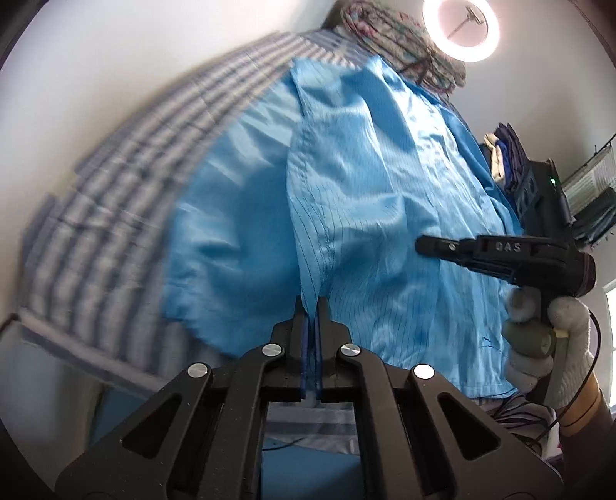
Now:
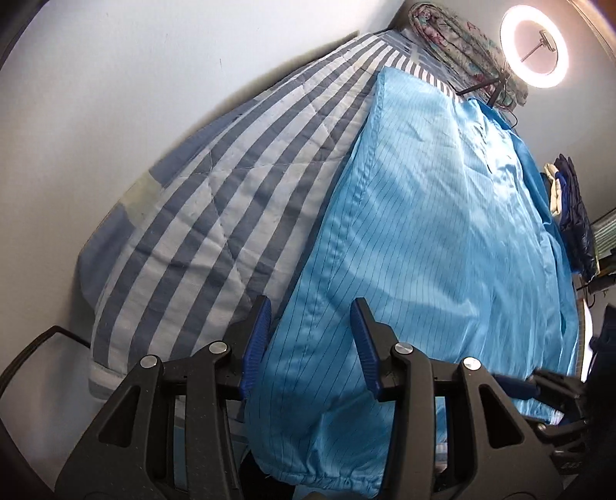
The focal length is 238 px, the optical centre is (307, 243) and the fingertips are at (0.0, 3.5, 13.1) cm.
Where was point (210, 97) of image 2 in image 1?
[120, 104]
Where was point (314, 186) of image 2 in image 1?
[187, 160]
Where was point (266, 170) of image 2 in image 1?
[153, 154]
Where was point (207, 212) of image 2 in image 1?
[104, 188]
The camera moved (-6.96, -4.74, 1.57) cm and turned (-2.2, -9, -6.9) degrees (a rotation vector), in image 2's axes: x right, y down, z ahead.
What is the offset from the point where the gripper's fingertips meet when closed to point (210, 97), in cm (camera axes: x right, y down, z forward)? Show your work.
In image 1: (120, 104)
Lens distortion: too large to triangulate
Depth: about 15.9 cm
Right of the camera: about -8.2 cm
Down from the camera: about -12.3 cm
Offset = (right, down, depth) - fingertips = (-8.2, -12.3, 15.9) - (0.0, 3.5, 13.1) = (-8.2, -15.8, 2.8) cm
Is that point where the fingertips would close? no
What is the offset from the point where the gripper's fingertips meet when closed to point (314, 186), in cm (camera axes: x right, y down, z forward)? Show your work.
In image 1: (187, 160)
Lens distortion: too large to triangulate
Depth: about 17.6 cm
Right of the camera = (x - centre x) * depth / focal length = (314 - 307) * 17.6 / 238 = 0.5 cm
Down from the camera = (y - centre y) * depth / focal length = (186 - 243) * 17.6 / 238 = -4.2 cm
Offset = (right, down, depth) - fingertips = (0.5, -4.2, 17.6) - (0.0, 3.5, 13.1) = (0.5, -7.7, 4.5) cm
Is that point where the fingertips would close? no
